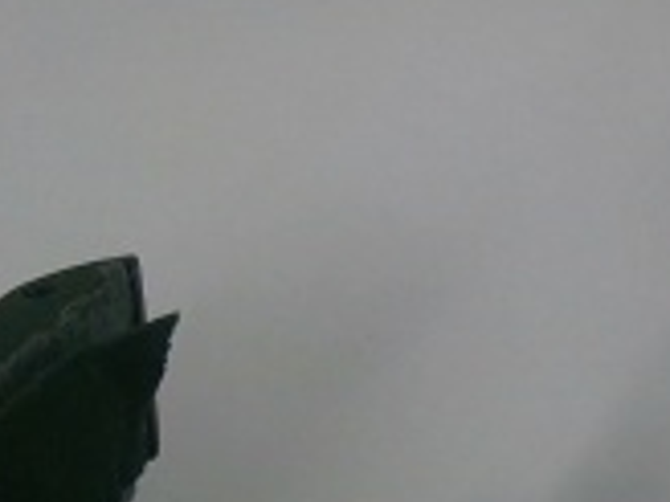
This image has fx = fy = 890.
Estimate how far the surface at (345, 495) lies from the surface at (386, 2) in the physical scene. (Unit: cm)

14.4

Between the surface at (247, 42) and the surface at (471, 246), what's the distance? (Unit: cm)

8.5

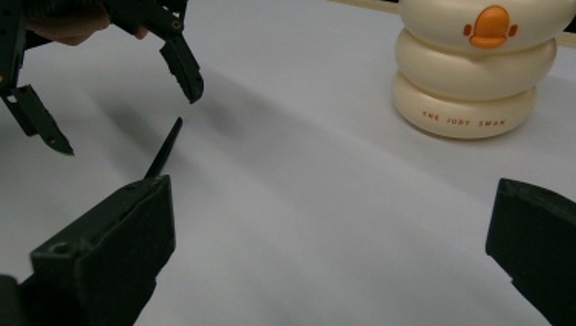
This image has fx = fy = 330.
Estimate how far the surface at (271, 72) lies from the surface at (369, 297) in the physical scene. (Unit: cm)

25.6

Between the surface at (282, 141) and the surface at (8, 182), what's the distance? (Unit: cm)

22.2

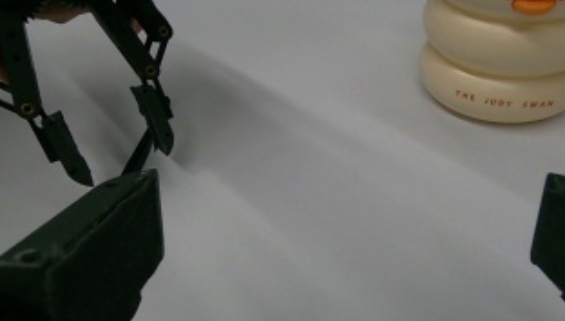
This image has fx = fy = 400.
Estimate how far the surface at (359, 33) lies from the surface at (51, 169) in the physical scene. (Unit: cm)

26.1

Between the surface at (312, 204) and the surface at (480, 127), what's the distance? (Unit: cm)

11.5

